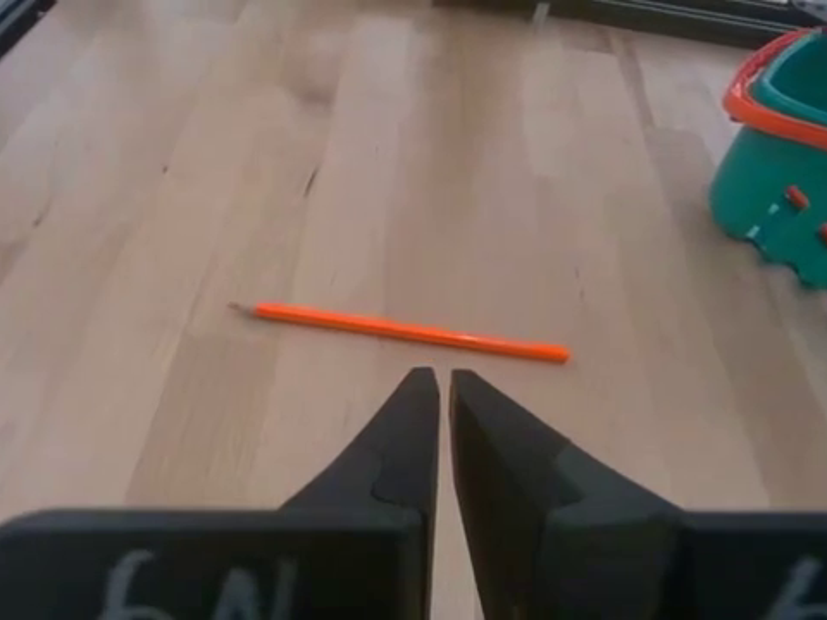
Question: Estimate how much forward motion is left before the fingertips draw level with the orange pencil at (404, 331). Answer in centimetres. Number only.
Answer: 16.7

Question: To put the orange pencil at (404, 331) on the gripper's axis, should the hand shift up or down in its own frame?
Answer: down

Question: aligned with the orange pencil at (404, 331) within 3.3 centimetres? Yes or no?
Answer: no

